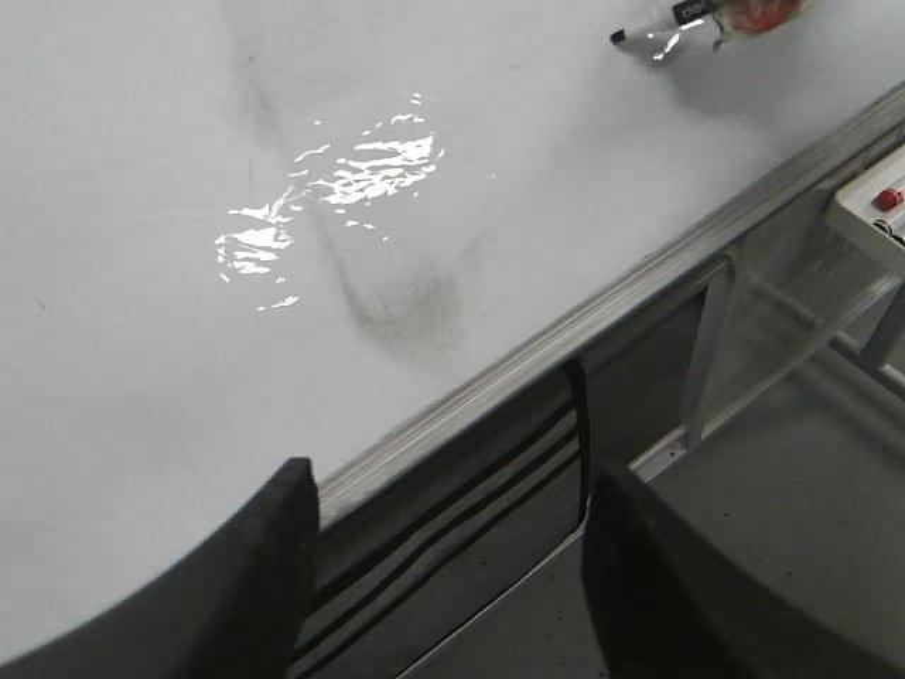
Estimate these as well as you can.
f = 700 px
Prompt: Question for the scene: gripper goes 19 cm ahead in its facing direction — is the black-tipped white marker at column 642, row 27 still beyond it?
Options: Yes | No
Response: Yes

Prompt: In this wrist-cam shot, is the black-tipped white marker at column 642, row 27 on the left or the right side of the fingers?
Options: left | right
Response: right

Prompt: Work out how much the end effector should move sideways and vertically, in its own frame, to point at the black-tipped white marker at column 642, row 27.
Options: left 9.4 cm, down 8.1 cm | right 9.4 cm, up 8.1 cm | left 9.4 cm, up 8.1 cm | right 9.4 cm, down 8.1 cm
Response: right 9.4 cm, up 8.1 cm

